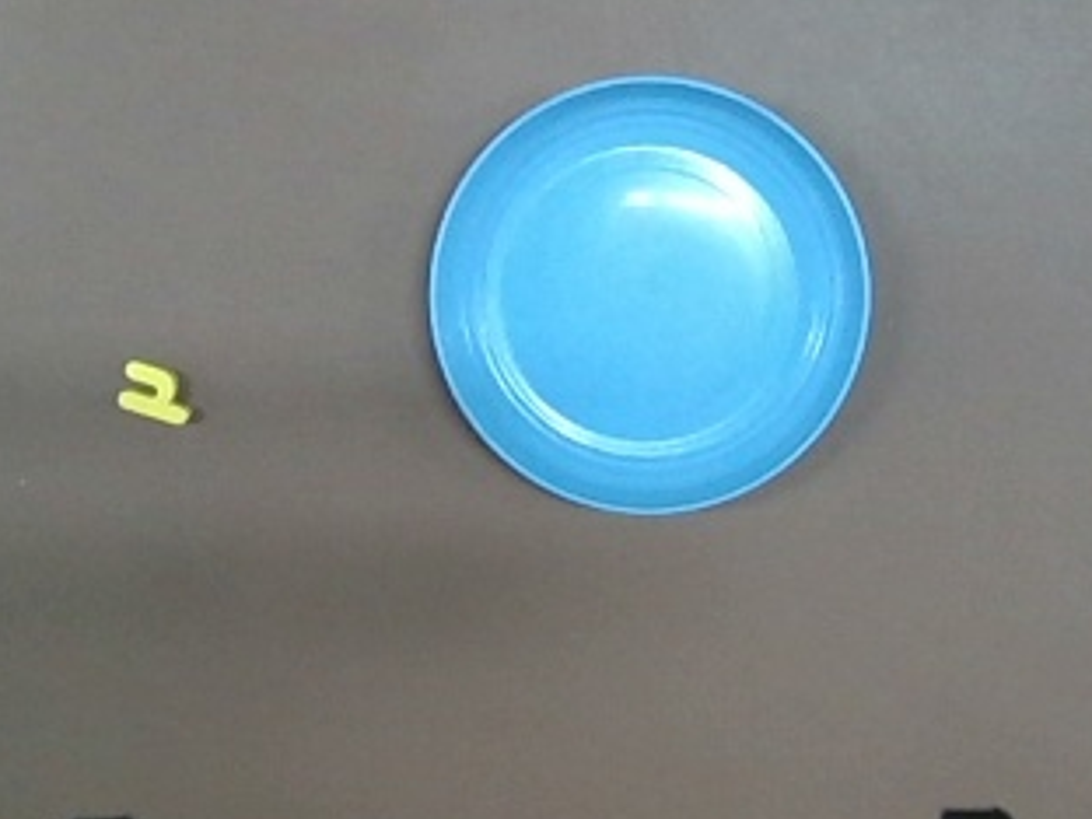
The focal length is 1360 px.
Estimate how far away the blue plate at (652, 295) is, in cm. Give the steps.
Real span: about 19.8 cm
Edge pixels: (432, 295), (869, 295)
Apparent span = 869 - 432 = 437 px
Depth = focal length * real span / apparent span = 1360 * 19.8 / 437 = 61.6 cm
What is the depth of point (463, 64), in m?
0.62
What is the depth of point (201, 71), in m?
0.62
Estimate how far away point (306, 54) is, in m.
0.62
